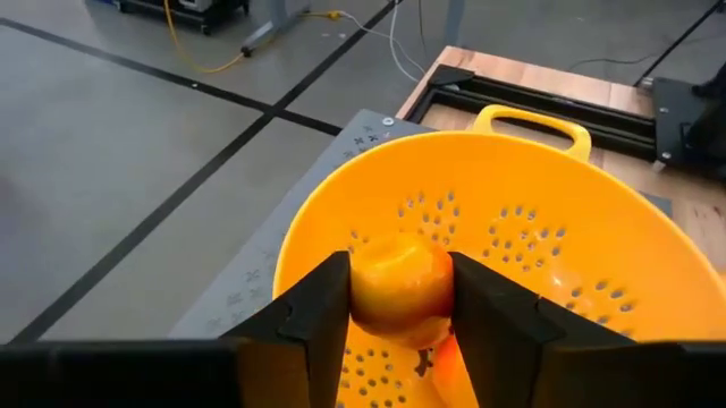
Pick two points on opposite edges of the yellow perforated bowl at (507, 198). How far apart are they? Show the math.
Actual span: about 14.0 cm
Edge pixels: (313, 191), (688, 238)
Span in the image = sqrt((688 - 313)^2 + (238 - 191)^2) = 378 px
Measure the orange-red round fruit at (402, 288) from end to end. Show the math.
Actual span: about 2.7 cm
Edge pixels: (402, 234), (402, 345)
Span in the image = 345 - 234 = 111 px
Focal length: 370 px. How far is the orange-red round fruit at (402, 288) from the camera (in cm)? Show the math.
Depth = focal length * actual span / span in the image = 370 * 2.7 / 111 = 9.0 cm
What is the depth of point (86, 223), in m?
1.470
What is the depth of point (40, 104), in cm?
197.8
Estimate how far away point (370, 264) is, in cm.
8.7
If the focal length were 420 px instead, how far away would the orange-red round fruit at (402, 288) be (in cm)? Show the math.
Depth = focal length * actual span / span in the image = 420 * 2.7 / 111 = 10.2 cm
